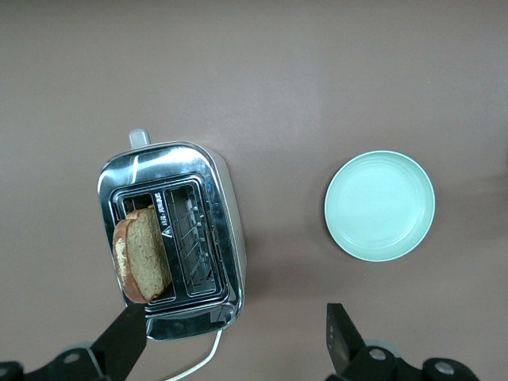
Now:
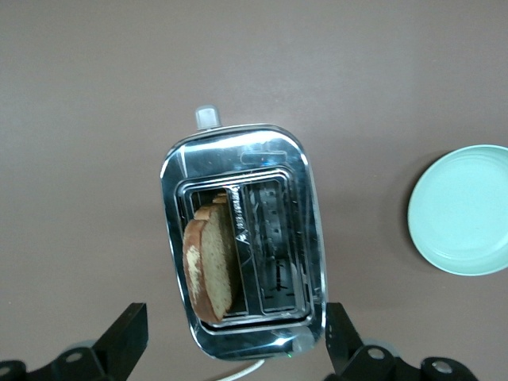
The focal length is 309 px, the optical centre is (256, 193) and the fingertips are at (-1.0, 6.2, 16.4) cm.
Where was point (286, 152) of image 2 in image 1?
[196, 161]
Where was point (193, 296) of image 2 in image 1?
[122, 279]
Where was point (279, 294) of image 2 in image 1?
[207, 281]
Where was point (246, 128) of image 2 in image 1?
[164, 145]
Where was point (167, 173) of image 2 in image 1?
[103, 184]
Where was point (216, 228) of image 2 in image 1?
[145, 226]
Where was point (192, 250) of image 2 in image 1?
[119, 242]
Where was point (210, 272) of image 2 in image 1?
[137, 260]
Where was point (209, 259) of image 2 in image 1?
[136, 250]
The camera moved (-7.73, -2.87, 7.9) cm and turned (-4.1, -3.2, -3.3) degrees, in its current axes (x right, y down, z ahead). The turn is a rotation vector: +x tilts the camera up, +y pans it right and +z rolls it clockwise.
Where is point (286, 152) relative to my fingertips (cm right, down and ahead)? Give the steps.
Match in image 1: (196, 161)
Lens distortion: small
Corrected for the turn = (196, 161) rotated by (4.1, 3.2, 3.3) degrees = (216, 136)
Parallax in x = 216 - 286 = -70 px
Pixels from centre = 216 - 256 = -40 px
Depth = (focal length * move right - pixels from centre * move ahead) / parallax = (309 * (-7.73) - (-40) * 7.9) / (-70) = (-2388.57 - (-316)) / (-70) = -2072.57 / (-70) = 29.6 cm
Right of the camera = (x - centre x) * depth / focal length = (286 - 256) * 29.6 / 309 = 2.9 cm
Down from the camera = (y - centre y) * depth / focal length = (152 - 193) * 29.6 / 309 = -3.9 cm
From the fingertips = (right, down, depth) - fingertips = (2.9, -3.9, 29.6) - (-1.0, 6.2, 16.4) = (3.9, -10.1, 13.2) cm
Is that point where the fingertips would close? no
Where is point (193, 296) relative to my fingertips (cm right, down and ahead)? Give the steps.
Match in image 1: (122, 279)
Lens distortion: small
Corrected for the turn = (122, 279) rotated by (4.1, 3.2, 3.3) degrees = (140, 247)
Parallax in x = 140 - 193 = -53 px
Pixels from centre = 140 - 256 = -116 px
Depth = (focal length * move right - pixels from centre * move ahead) / parallax = (309 * (-7.73) - (-116) * 7.9) / (-53) = (-2388.57 - (-916.4)) / (-53) = -1472.17 / (-53) = 27.8 cm
Right of the camera = (x - centre x) * depth / focal length = (193 - 256) * 27.8 / 309 = -5.7 cm
Down from the camera = (y - centre y) * depth / focal length = (296 - 193) * 27.8 / 309 = 9.3 cm
From the fingertips = (right, down, depth) - fingertips = (-5.7, 9.3, 27.8) - (-1.0, 6.2, 16.4) = (-4.7, 3.1, 11.4) cm
Is that point where the fingertips would close? no
